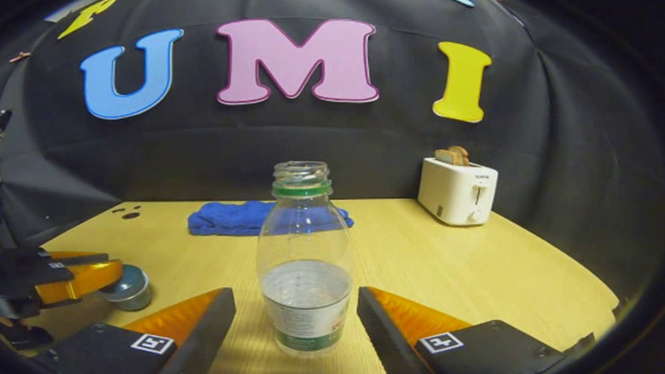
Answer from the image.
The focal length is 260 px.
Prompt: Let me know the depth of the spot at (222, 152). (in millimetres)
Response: 629 mm

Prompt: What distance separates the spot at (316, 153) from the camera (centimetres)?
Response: 66.5 cm

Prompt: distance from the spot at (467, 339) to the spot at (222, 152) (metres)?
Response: 0.676 m

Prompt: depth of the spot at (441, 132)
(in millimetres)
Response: 678 mm

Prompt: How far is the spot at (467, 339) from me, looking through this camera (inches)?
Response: 2.8 in

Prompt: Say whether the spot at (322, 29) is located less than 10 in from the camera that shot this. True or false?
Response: false

